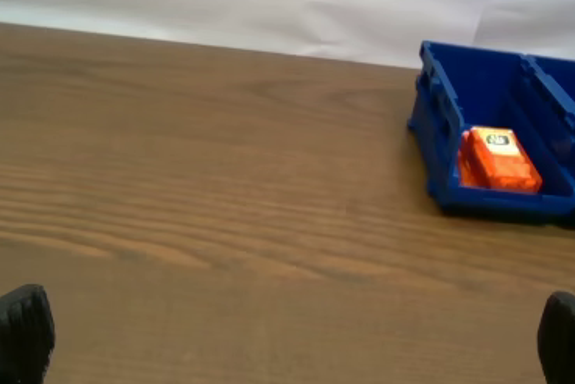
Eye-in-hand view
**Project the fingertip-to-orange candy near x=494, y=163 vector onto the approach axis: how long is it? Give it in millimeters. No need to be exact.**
Around 263 millimetres forward.

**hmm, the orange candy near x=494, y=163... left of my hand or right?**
Looks like right.

